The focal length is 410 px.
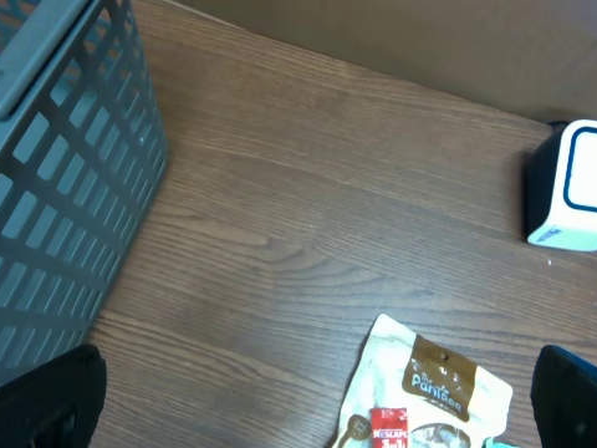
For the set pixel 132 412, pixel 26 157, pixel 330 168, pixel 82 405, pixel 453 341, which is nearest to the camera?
pixel 82 405

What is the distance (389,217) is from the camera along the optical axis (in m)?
0.452

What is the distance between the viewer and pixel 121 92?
28.5 centimetres

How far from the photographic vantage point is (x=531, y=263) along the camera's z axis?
443 mm

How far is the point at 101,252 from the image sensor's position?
33.4 cm

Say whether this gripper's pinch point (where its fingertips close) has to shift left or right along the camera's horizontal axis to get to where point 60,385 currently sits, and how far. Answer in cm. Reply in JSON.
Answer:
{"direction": "left", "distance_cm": 4.9}

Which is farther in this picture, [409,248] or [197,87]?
[197,87]

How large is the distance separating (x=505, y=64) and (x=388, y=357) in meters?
0.350

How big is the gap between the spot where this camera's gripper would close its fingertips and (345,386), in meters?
0.330

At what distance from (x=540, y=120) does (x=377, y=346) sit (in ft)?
1.177

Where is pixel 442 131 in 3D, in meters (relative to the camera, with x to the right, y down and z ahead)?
(0.177, -0.114, 0.490)

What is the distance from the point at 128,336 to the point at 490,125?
0.480m

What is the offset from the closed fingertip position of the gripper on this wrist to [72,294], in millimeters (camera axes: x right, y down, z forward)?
(-173, 19, 215)

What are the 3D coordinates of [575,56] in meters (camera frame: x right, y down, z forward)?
(0.290, -0.175, 0.409)

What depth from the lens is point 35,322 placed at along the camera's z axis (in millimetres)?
271

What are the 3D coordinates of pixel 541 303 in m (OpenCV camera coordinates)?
(0.266, 0.086, 0.429)

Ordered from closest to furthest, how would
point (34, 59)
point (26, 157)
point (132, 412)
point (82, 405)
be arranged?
point (82, 405), point (34, 59), point (26, 157), point (132, 412)

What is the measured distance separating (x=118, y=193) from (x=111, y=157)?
39mm

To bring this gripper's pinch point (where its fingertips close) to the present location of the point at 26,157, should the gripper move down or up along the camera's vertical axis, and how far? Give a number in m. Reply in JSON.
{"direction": "up", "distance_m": 0.069}

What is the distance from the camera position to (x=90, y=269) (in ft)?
1.064

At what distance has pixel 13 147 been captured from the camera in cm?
18.0

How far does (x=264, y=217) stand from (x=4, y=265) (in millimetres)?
257

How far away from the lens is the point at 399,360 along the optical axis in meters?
0.387

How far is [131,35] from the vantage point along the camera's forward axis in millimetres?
275

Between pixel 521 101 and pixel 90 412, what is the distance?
0.547 m
